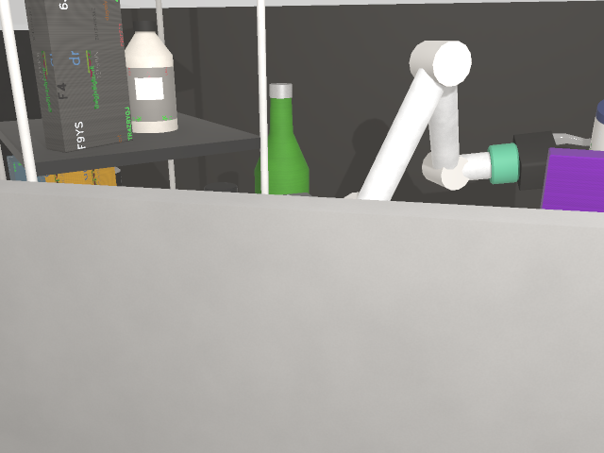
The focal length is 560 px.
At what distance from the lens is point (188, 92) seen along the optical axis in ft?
4.244

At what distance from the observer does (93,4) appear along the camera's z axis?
608 millimetres

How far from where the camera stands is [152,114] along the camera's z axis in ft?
2.388

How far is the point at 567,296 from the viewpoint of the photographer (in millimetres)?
211

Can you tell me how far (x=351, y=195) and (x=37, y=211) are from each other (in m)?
0.588

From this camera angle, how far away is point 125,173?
4.568ft

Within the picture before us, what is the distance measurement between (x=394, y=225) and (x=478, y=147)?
1062 mm

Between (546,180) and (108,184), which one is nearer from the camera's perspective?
(546,180)

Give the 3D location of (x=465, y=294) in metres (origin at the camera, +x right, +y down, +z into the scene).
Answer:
(0.064, 0.027, 0.219)

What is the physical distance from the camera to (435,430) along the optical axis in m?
0.241

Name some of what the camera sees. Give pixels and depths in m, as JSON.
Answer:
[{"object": "box", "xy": [593, 180], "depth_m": 0.418}, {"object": "bottle", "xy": [150, 81], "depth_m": 0.715}]

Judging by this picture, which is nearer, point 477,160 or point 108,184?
point 108,184

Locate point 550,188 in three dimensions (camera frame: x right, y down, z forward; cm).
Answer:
(19.0, -2.9, 43.0)

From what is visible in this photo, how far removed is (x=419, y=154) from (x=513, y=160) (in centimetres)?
35.1

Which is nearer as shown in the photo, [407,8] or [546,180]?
[546,180]

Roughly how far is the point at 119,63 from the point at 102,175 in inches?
8.97

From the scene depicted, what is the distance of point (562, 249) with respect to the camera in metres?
0.206

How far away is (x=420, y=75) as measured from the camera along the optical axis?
29.37 inches
